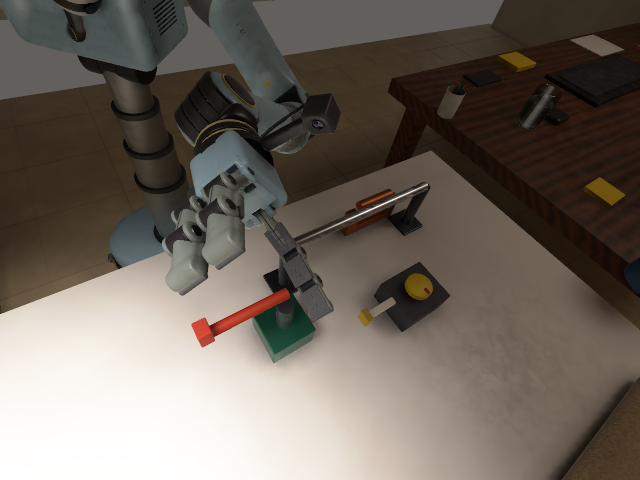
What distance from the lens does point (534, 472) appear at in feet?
1.864

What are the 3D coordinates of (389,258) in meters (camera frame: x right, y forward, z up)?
(0.174, 0.801, -0.046)

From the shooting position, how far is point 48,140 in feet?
6.195

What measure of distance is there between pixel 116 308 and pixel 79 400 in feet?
0.545

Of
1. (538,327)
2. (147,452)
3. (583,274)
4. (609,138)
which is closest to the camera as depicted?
(147,452)

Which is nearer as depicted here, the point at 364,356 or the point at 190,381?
the point at 190,381

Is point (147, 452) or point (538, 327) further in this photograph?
point (538, 327)

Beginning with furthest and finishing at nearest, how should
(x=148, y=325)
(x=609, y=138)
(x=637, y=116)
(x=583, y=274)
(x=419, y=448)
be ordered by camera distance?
1. (x=583, y=274)
2. (x=637, y=116)
3. (x=609, y=138)
4. (x=148, y=325)
5. (x=419, y=448)

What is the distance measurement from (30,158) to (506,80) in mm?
2487

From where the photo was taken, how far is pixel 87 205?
1.657m

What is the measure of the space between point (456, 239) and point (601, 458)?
507 millimetres

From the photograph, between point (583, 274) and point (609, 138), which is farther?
point (583, 274)

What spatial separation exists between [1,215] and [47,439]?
1.597 m

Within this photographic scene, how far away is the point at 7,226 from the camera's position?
1.525m

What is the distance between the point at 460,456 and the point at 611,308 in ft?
1.901

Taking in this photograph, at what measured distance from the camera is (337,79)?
2.775 m

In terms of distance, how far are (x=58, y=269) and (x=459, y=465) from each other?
5.538 feet

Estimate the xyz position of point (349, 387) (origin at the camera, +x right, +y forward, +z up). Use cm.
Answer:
(5.6, 61.0, -28.2)

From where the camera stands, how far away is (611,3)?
122.66 inches

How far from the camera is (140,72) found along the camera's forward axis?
0.777m

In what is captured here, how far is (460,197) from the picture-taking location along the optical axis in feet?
3.191

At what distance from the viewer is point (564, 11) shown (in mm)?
3426

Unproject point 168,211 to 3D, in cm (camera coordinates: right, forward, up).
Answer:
(-54.1, 114.1, 10.2)
